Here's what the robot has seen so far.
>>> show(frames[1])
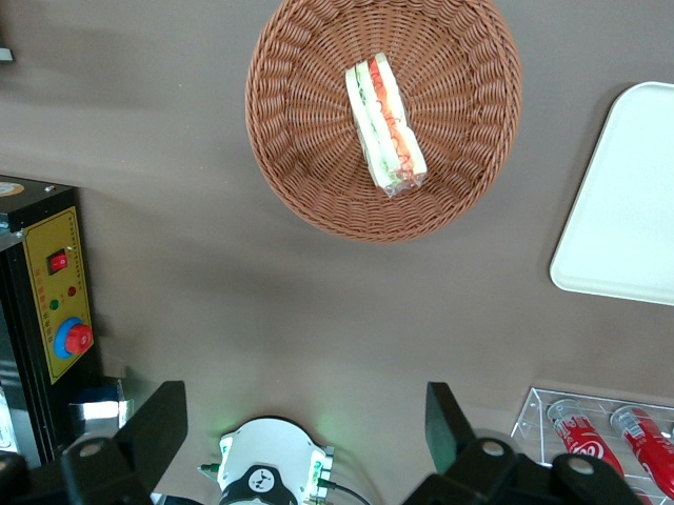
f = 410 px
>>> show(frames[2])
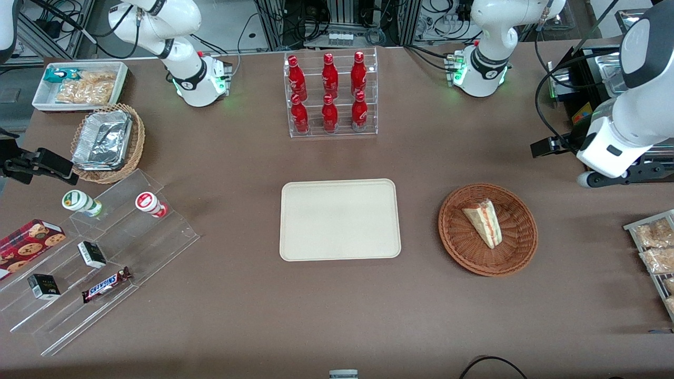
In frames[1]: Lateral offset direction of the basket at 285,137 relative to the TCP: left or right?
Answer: Left.
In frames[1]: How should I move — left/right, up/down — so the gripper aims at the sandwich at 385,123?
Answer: Right 59mm and up 143mm.
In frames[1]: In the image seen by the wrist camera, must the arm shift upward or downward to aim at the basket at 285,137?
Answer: Up.
